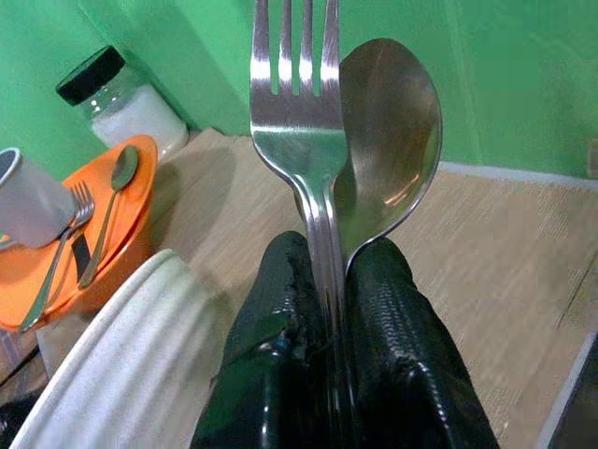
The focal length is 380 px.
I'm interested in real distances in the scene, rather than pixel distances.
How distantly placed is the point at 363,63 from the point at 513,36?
0.285ft

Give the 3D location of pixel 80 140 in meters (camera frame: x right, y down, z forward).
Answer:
(-0.311, -0.114, 0.534)

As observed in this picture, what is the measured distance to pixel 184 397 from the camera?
21.0 cm

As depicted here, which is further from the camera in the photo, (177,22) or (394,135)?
(177,22)

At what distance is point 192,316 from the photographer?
217mm

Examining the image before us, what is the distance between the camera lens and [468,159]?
0.774 ft

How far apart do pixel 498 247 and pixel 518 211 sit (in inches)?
0.98

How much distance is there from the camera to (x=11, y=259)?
399 millimetres

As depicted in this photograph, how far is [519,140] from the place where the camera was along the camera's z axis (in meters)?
0.199

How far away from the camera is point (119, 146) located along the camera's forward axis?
0.427m

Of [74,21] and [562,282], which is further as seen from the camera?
[74,21]

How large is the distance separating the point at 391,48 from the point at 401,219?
0.057m

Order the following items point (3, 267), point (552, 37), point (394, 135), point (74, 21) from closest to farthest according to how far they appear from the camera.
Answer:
point (394, 135)
point (552, 37)
point (3, 267)
point (74, 21)

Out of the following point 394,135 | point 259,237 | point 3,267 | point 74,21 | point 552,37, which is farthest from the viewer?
point 74,21

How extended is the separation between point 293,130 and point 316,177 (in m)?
0.017

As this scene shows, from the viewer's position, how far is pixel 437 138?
0.362 feet

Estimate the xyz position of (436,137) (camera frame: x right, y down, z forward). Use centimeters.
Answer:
(4.0, -2.4, 11.0)

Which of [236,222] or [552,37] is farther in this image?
[236,222]

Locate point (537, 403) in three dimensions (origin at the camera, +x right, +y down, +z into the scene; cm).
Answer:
(9.7, 7.5, 15.4)

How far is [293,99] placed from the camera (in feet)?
0.360

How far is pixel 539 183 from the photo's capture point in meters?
0.211

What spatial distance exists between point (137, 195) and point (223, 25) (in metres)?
0.166

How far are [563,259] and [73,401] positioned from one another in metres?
0.243
